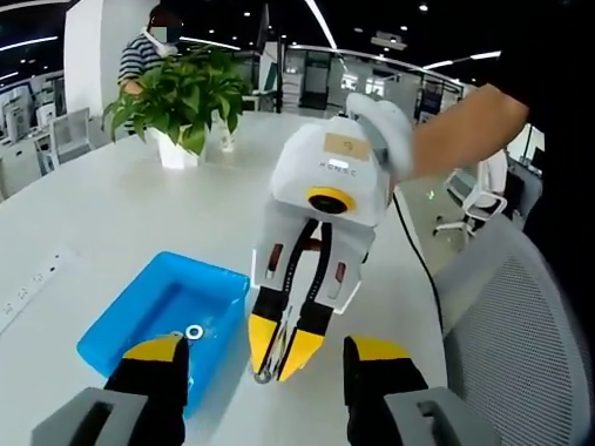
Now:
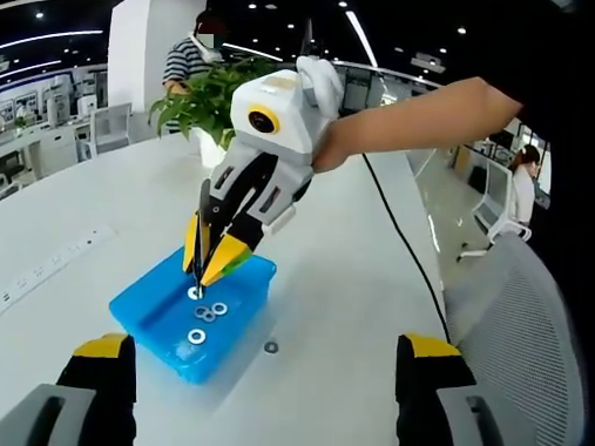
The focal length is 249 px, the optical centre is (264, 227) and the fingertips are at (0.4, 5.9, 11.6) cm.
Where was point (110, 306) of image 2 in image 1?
[79, 347]
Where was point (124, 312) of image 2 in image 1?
[95, 350]
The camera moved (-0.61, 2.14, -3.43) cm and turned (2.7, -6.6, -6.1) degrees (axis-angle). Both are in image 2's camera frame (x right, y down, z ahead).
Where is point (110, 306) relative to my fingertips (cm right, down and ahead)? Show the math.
In image 1: (79, 347)
Lens distortion: too large to triangulate
Estimated depth ≈ 21.1 cm
Right of the camera ≈ -15.8 cm
Down from the camera ≈ 8.2 cm
Offset = (right, down, depth) - fingertips = (-15.8, 8.2, 21.1) - (0.4, 5.9, 11.6) = (-16.2, 2.3, 9.5) cm
Is that point where the fingertips would close? no
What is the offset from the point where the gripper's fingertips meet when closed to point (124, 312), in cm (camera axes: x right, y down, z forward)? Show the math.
In image 1: (95, 350)
Lens distortion: too large to triangulate
Estimated depth ≈ 23.1 cm
Right of the camera ≈ -15.3 cm
Down from the camera ≈ 9.4 cm
Offset = (right, down, depth) - fingertips = (-15.3, 9.4, 23.1) - (0.4, 5.9, 11.6) = (-15.7, 3.5, 11.5) cm
Is that point where the fingertips would close? no
